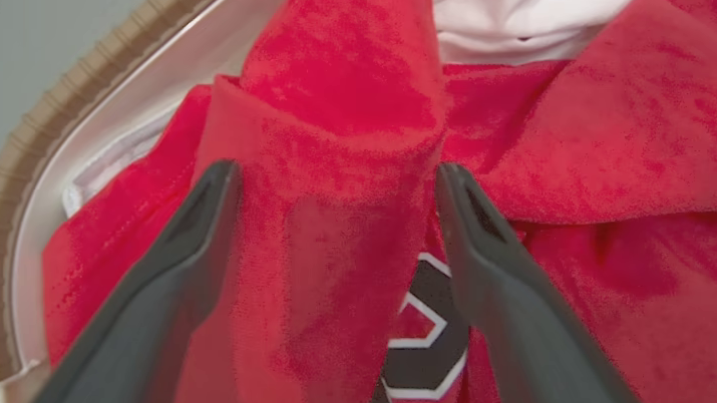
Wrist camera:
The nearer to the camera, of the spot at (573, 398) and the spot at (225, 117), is the spot at (573, 398).
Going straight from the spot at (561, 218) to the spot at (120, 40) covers 13.0 centimeters.
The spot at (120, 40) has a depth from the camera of 12.9 centimeters.
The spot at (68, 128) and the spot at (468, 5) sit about 12.4 centimeters from each other.
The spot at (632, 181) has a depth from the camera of 12.8 centimeters.
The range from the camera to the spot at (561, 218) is 13.3 centimeters.
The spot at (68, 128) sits 13.3 centimeters from the camera.
